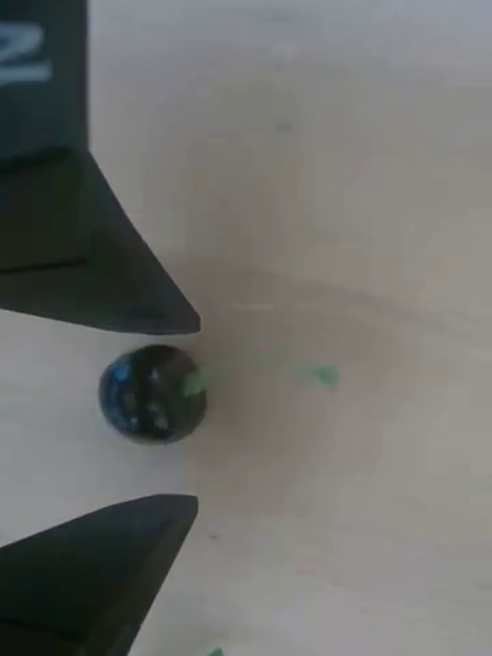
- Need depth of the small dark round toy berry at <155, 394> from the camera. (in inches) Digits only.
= 4.0
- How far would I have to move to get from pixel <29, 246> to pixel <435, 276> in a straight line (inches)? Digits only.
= 3.3
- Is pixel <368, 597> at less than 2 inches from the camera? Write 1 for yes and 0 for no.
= 0
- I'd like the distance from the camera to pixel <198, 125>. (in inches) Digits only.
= 4.4
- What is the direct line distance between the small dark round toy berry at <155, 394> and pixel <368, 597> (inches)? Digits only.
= 3.0
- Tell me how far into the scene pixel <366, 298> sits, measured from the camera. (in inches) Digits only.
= 4.1
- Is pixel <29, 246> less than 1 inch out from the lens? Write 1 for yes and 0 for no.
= 0
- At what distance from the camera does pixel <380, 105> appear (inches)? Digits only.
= 4.0
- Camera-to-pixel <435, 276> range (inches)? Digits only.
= 4.0
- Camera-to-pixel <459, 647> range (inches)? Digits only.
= 4.1
